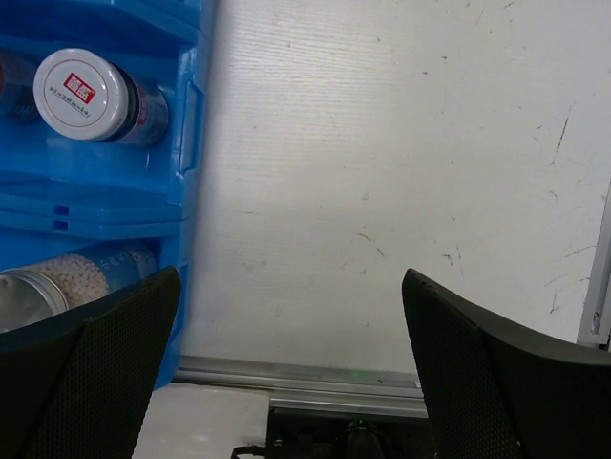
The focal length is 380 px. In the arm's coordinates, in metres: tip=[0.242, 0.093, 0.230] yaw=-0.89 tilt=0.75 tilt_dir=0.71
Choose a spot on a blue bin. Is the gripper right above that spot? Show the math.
Blue bin: pixel (73, 195)
Spot straight below the gripper: (306, 221)
Offset right in the image ≈ -0.181 m
Offset up in the image ≈ 0.027 m
Image right, in the arm's axes = (cos(yaw), sin(yaw)) = (cos(-0.89), sin(-0.89)) = (0.629, -0.777)
Image up, in the arm's axes = (-sin(yaw), cos(yaw)) = (0.777, 0.629)
Move = offset right * image right + offset up * image up = -0.181 * (0.629, -0.777) + 0.027 * (0.777, 0.629) = (-0.093, 0.158) m
New position = tip + move = (0.242, 0.093) + (-0.093, 0.158) = (0.149, 0.251) m
Length of the move = sqrt((-0.093)^2 + 0.158^2) = 0.183 m
Lined up (within 0.02 m)? 0.183 >= 0.02, so no
